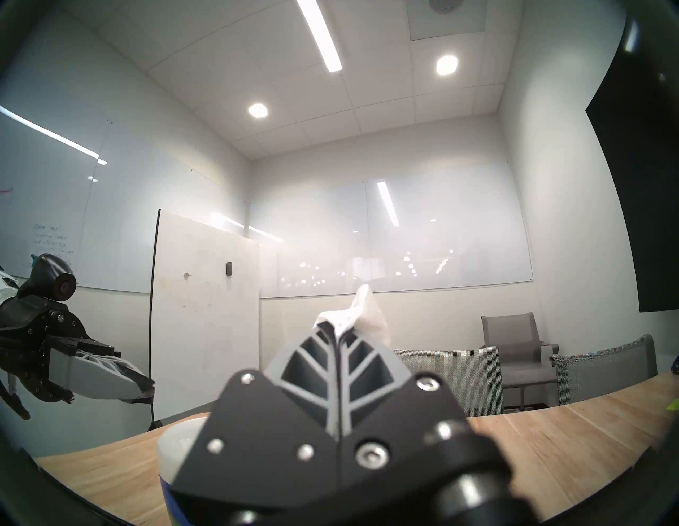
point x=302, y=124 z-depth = 2744 millimeters.
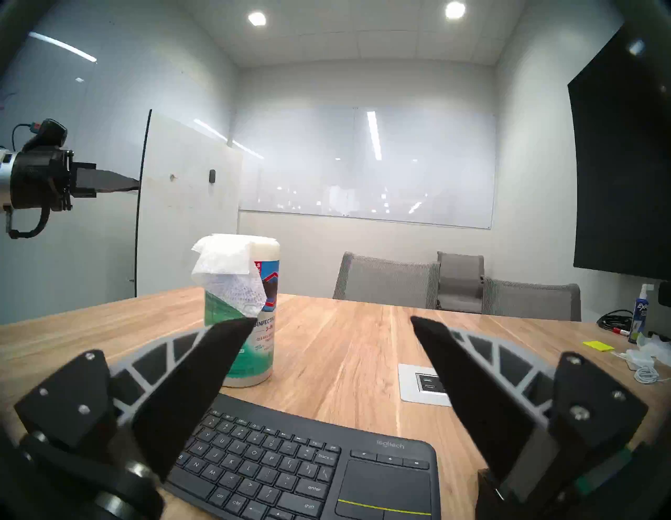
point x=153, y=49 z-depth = 1711 millimeters.
